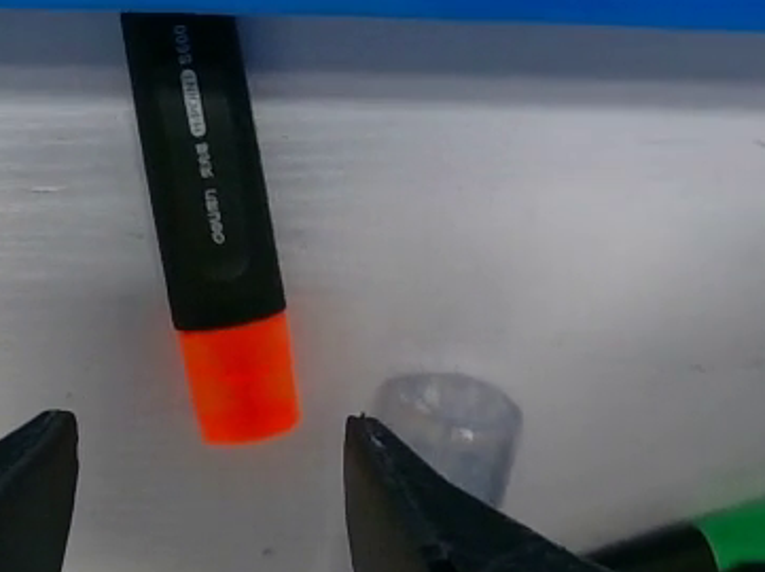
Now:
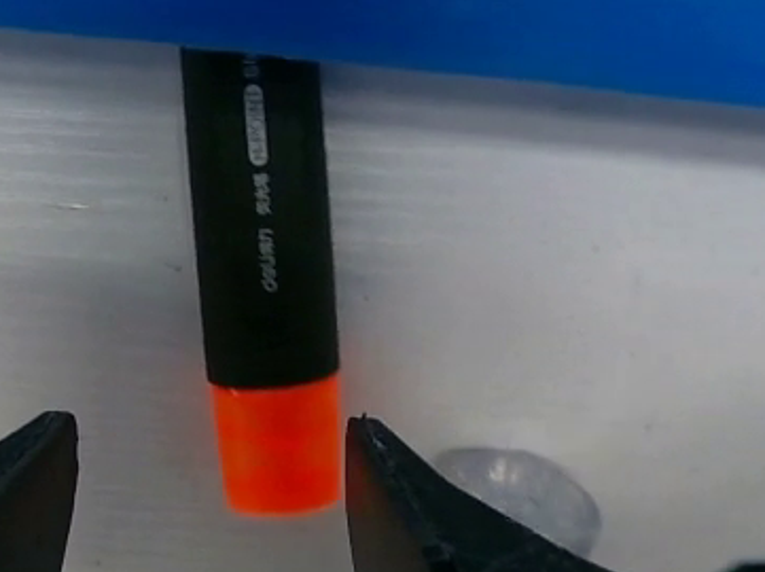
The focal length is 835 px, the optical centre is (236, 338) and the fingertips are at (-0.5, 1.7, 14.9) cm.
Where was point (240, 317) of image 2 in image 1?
[196, 266]
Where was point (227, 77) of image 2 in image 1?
[165, 60]
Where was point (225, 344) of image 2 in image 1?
[186, 290]
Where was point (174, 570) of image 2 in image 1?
[162, 512]
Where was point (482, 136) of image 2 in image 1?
[383, 100]
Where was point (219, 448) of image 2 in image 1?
[189, 386]
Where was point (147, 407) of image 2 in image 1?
[123, 361]
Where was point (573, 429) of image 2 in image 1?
[493, 349]
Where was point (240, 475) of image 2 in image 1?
[210, 409]
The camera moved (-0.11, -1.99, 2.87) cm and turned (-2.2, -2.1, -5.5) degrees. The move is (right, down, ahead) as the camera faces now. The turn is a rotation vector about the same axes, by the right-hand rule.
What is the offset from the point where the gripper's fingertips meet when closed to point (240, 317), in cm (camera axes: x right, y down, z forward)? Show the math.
Same point in image 1: (196, 266)
Lens distortion: small
With the camera's turn undone = (196, 266) rotated by (2.2, 2.1, 5.5) degrees = (235, 232)
Disparity in y = 232 - 317 = -85 px
Pixels from centre = 232 - 338 = -106 px
Depth = (focal length × move down - pixels from centre × move ahead) / disparity = (835 × (-1.99) - (-106) × 2.87) / (-85) = (-1661.65 - (-304.22)) / (-85) = -1357.43 / (-85) = 16.0 cm
Right of the camera = (x - centre x) × depth / focal length = (240 - 236) × 16.0 / 835 = 0.1 cm
Down from the camera = (y - centre y) × depth / focal length = (317 - 338) × 16.0 / 835 = -0.4 cm
From the fingertips = (right, down, depth) - fingertips = (0.1, -0.4, 16.0) - (-0.5, 1.7, 14.9) = (0.6, -2.1, 1.1) cm
Would closing now pinch that exact spot? no
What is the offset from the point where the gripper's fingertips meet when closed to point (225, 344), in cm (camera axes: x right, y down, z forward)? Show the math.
Same point in image 1: (186, 290)
Lens distortion: small
With the camera's turn undone = (186, 290) rotated by (2.2, 2.1, 5.5) degrees = (223, 255)
Disparity in y = 255 - 344 = -89 px
Pixels from centre = 255 - 338 = -83 px
Depth = (focal length × move down - pixels from centre × move ahead) / disparity = (835 × (-1.99) - (-83) × 2.87) / (-89) = (-1661.65 - (-238.21)) / (-89) = -1423.44 / (-89) = 16.0 cm
Right of the camera = (x - centre x) × depth / focal length = (225 - 236) × 16.0 / 835 = -0.2 cm
Down from the camera = (y - centre y) × depth / focal length = (344 - 338) × 16.0 / 835 = 0.1 cm
From the fingertips = (right, down, depth) - fingertips = (-0.2, 0.1, 16.0) - (-0.5, 1.7, 14.9) = (0.3, -1.6, 1.1) cm
Would closing now pinch that exact spot? no
